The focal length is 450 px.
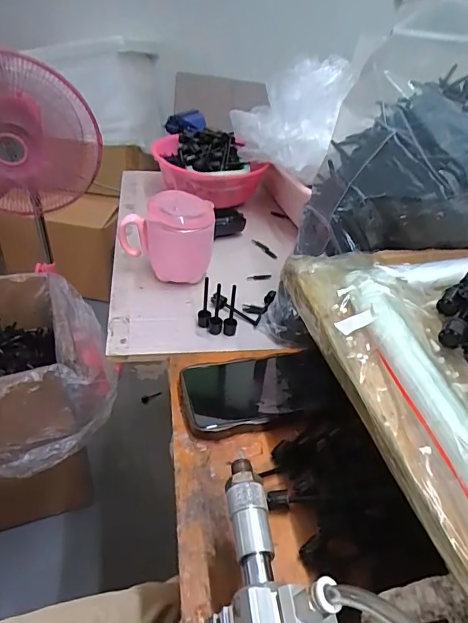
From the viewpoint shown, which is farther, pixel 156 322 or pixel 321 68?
pixel 321 68

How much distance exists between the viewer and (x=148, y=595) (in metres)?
0.47

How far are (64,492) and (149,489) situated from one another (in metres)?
0.25

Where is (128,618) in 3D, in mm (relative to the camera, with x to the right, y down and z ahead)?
(-100, 290, 428)

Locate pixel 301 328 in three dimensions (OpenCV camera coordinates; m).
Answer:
(0.072, 0.019, 0.483)

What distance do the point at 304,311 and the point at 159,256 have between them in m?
0.35

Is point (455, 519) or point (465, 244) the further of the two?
point (465, 244)

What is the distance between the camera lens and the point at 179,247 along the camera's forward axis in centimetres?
62.4

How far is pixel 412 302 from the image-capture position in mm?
314

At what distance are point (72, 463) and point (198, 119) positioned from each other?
710mm

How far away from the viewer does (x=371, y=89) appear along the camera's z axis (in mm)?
410

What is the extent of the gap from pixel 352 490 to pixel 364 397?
0.12m

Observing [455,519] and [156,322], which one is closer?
[455,519]

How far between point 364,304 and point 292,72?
1.505 feet

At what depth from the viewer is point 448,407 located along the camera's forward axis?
23.6 cm

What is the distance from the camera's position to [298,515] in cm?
33.9

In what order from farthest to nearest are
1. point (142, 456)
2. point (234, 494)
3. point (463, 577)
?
point (142, 456) > point (234, 494) > point (463, 577)

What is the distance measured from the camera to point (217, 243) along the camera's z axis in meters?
0.66

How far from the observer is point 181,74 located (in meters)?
1.46

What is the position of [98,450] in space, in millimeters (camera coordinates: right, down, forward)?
(-349, 359, 1169)

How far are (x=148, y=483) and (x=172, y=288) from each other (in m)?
0.76

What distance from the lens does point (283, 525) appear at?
1.105 feet

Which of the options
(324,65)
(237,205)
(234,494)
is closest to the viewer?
(234,494)
